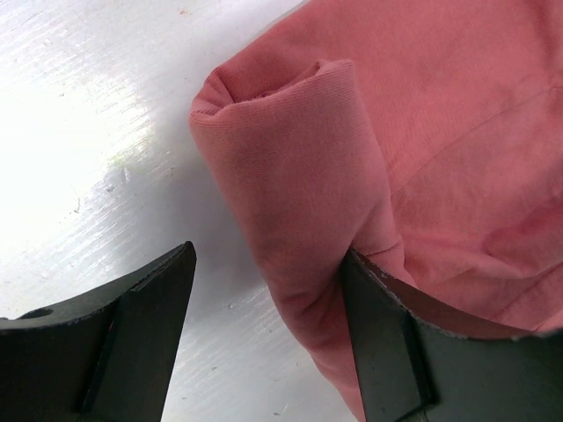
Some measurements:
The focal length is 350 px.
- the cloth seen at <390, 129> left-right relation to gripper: Right
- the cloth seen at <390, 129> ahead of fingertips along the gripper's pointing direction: 5.2 centimeters
